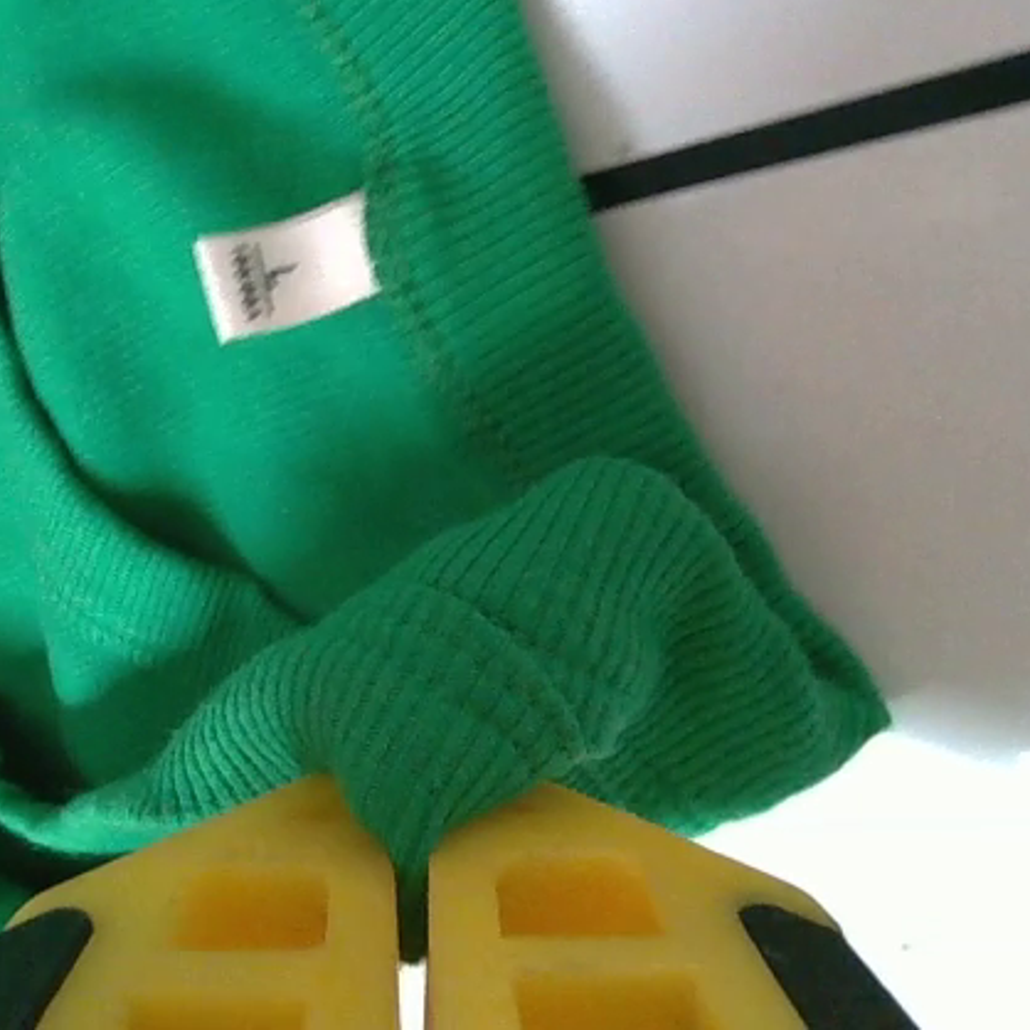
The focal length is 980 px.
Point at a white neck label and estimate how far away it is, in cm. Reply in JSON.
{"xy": [294, 272], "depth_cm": 11.0}
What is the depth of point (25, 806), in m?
0.170
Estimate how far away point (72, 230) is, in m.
0.127
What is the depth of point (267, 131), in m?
0.110
